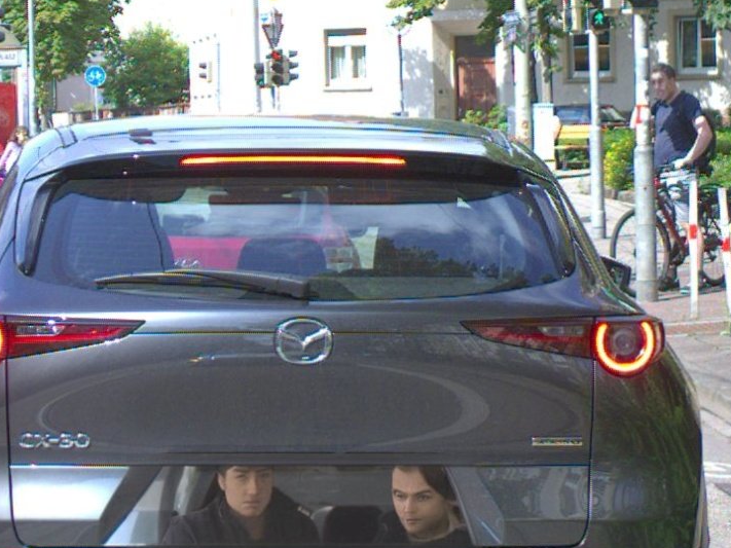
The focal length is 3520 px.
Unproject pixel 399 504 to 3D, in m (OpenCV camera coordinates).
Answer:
(0.07, 0.47, 7.22)

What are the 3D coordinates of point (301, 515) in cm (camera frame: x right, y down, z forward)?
(-13, 49, 726)

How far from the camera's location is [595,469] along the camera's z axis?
715cm

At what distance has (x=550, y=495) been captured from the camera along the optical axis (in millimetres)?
7032

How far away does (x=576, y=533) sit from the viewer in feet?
23.3

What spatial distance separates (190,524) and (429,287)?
1.15 m

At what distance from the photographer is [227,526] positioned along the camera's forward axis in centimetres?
722

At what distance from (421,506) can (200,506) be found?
53 centimetres

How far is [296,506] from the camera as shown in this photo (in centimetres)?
711

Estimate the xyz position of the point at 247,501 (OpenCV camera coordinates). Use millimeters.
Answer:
(-239, 459, 7169)

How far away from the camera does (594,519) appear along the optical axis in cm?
715

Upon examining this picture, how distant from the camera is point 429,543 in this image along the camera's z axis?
7.20 metres

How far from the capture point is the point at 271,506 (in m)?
7.09

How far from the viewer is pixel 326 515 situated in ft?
23.8
